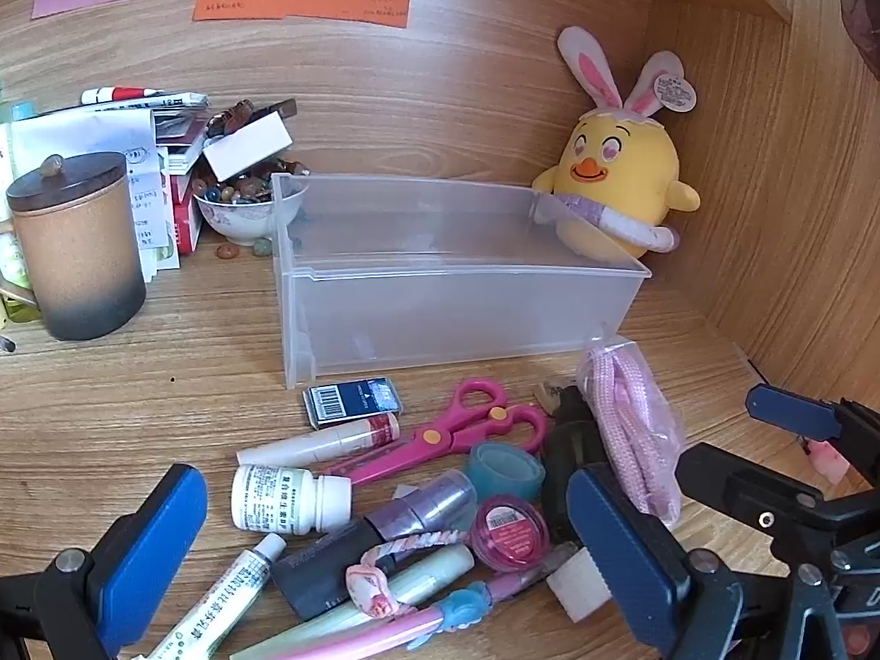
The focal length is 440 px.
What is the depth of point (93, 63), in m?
0.280
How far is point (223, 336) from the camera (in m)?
0.278
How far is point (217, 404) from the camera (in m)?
0.233
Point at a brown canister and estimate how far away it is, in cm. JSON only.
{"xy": [71, 211], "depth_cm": 19.8}
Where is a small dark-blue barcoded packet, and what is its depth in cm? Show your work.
Pixel: (354, 400)
Edge pixels: (306, 409), (396, 391)
Span in pixels = sqrt((396 - 306)^2 + (409 - 391)^2) = 92 px
Physical span ≈ 5.2 cm
Depth = focal length * physical span / span in pixels = 440 * 5.2 / 92 = 24.9 cm
